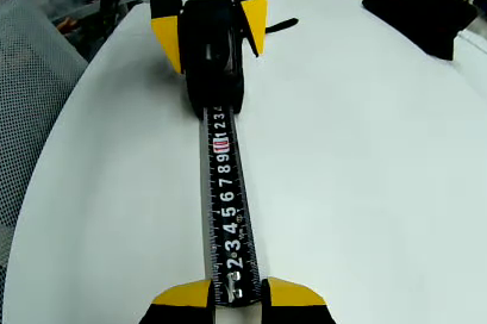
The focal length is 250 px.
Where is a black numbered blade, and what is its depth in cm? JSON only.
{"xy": [232, 247], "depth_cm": 12.6}
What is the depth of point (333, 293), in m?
0.119
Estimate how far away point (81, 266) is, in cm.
12.8
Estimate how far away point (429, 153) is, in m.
0.176
